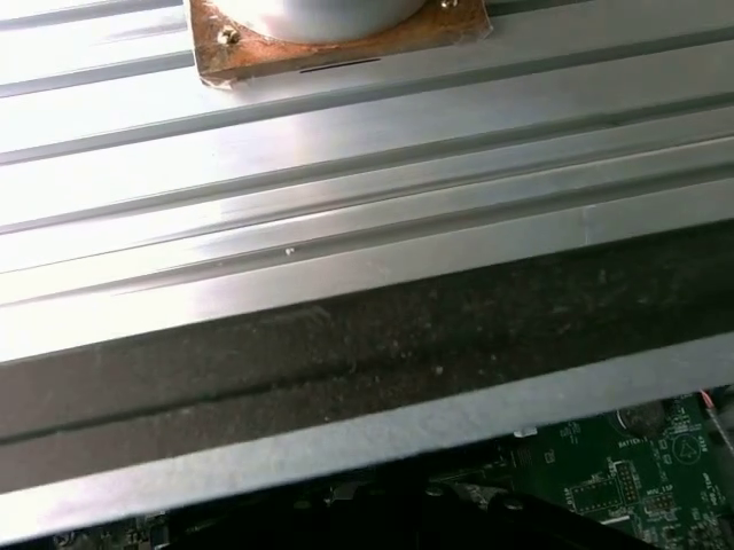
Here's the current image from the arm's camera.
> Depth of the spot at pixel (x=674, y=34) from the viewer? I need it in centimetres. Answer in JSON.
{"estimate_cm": 25.8}
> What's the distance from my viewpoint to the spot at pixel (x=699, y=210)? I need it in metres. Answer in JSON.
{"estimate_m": 0.239}
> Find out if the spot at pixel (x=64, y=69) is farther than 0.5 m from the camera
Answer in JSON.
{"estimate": false}
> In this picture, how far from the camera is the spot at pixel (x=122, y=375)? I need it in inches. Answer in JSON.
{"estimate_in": 1.9}
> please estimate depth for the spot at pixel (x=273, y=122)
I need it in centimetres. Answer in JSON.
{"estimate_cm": 24.2}
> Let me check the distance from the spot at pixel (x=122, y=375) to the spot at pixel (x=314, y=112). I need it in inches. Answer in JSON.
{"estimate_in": 8.7}
